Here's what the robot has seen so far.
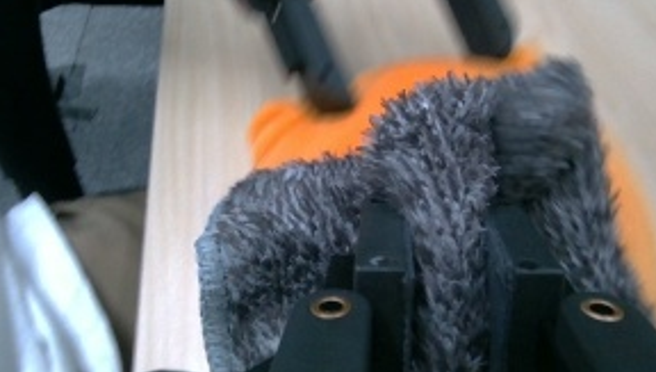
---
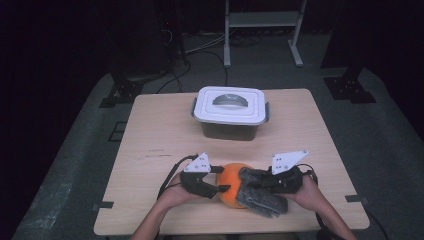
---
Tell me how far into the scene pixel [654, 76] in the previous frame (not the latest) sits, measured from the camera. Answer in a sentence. It's roughly 27.8cm from the lens.
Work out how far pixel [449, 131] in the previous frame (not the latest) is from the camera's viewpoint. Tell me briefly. Looks like 8.2cm.
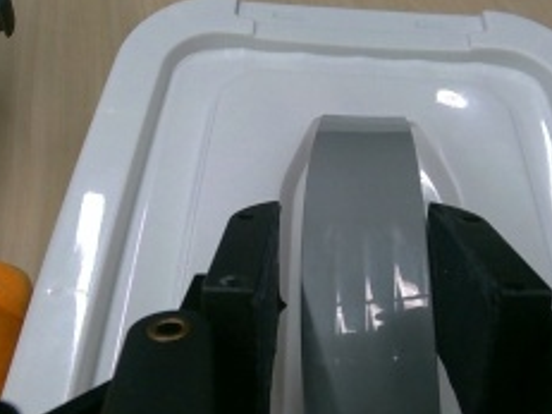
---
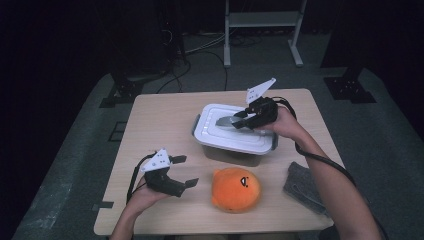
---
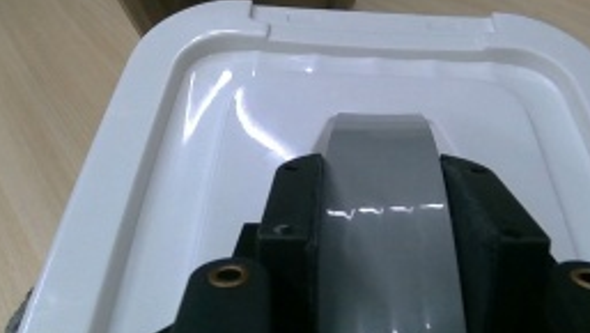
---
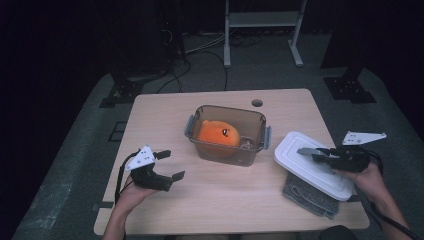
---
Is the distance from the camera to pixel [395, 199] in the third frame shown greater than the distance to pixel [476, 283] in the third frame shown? yes
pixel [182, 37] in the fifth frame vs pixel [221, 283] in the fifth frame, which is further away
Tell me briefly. Probably pixel [182, 37] in the fifth frame.
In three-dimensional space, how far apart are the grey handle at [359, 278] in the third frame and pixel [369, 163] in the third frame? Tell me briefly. Best guess: 3.0cm.
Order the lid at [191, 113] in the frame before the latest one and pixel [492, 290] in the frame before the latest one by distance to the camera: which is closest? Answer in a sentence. Pixel [492, 290] in the frame before the latest one is in front.
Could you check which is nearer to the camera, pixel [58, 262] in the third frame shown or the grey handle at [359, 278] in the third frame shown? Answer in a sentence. The grey handle at [359, 278] in the third frame shown sits closer.
